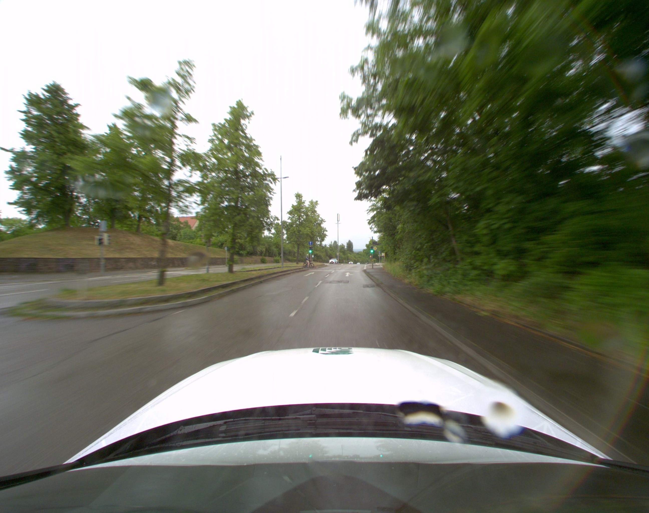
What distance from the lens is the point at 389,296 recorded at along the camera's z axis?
876cm

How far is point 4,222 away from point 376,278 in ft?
245

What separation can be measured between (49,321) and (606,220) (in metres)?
11.2

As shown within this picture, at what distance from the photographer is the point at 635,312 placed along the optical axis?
317 centimetres

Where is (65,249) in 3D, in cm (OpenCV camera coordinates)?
(-2320, -52, 2139)

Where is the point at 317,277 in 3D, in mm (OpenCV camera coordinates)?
(-838, 1640, 18307)

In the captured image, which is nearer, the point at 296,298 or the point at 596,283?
the point at 596,283

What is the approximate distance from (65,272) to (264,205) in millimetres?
17051

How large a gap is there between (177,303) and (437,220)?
11.8 metres

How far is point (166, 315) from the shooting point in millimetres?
6237

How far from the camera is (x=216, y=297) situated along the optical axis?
8690mm

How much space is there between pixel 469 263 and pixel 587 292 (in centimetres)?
413

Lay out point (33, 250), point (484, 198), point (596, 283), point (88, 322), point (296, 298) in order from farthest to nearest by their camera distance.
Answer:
point (33, 250), point (296, 298), point (484, 198), point (88, 322), point (596, 283)

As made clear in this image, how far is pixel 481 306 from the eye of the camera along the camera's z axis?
586 centimetres

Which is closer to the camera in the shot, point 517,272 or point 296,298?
point 517,272

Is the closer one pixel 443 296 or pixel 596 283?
pixel 596 283

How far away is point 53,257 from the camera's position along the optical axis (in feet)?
64.4

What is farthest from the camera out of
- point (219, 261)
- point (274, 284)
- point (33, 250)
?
point (219, 261)

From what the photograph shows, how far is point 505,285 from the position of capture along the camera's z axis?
5.99 metres

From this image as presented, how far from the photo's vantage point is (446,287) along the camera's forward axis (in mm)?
7718

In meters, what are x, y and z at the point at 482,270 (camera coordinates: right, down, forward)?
(4.96, 0.49, 7.84)

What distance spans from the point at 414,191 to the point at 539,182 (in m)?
3.37

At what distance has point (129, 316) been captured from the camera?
6.20 metres
